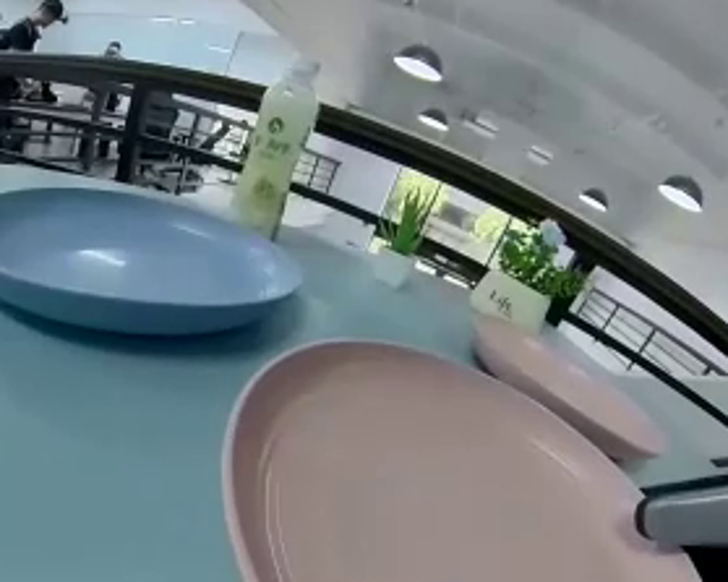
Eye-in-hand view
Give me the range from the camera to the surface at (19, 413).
0.121 metres.
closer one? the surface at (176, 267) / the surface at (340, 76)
The surface at (176, 267).
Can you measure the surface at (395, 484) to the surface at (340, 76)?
6.872 metres.
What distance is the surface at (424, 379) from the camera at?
0.196 metres.
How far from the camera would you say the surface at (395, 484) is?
0.140 metres.
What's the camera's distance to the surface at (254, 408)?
0.126 metres.
